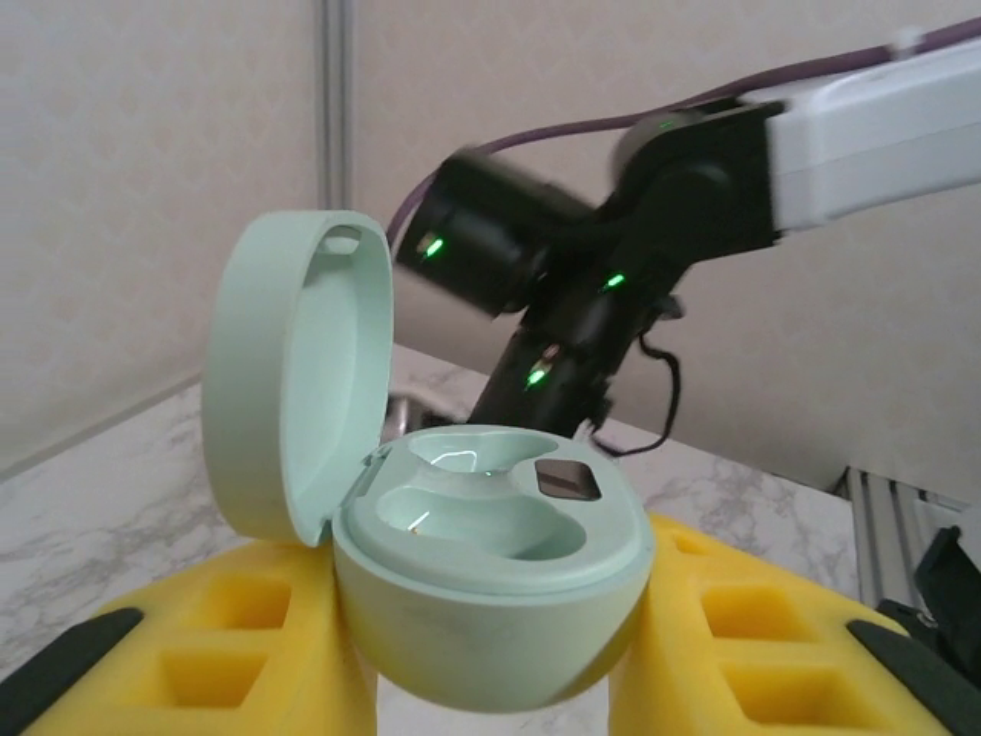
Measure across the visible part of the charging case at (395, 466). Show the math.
Physical size ~ 5.7 cm
Endpoints: (219, 289), (602, 676)
Size in pixels = sqrt((602 - 219)**2 + (676 - 289)**2) = 544 px
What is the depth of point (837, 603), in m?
0.06
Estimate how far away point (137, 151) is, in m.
0.57
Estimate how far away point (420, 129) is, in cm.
76.2
